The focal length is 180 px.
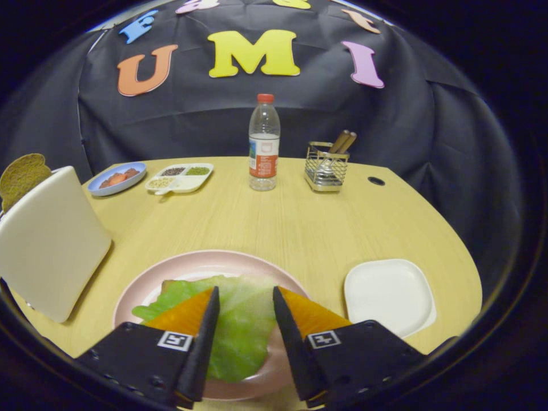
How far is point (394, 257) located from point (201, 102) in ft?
2.676

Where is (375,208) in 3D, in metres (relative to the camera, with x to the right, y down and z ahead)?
(0.236, 0.005, 0.379)

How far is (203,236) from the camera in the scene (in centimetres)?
27.3

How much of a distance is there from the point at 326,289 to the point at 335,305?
0.030 m

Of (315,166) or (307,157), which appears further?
(307,157)

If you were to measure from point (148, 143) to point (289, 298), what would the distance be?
0.847 m

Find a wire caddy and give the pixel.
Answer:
[326,165]

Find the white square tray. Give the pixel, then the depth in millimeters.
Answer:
[388,294], 183 millimeters

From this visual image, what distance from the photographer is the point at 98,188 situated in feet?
1.212

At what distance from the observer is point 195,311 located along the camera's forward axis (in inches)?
3.64

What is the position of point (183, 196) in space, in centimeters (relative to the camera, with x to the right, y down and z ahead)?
(-20.1, -2.5, 37.6)

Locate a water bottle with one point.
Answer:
[264, 145]

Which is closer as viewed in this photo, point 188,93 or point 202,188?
point 202,188

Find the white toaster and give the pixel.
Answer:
(49, 245)

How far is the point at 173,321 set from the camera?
0.075m

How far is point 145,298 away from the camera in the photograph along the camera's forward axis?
0.144 meters

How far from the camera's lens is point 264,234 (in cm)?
28.9

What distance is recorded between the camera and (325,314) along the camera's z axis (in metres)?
0.095

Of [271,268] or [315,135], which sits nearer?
[271,268]

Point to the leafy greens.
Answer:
(240, 319)

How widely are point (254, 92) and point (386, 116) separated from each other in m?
0.600

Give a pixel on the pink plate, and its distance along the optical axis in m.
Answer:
(200,265), 0.200 m

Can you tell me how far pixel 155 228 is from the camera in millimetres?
272
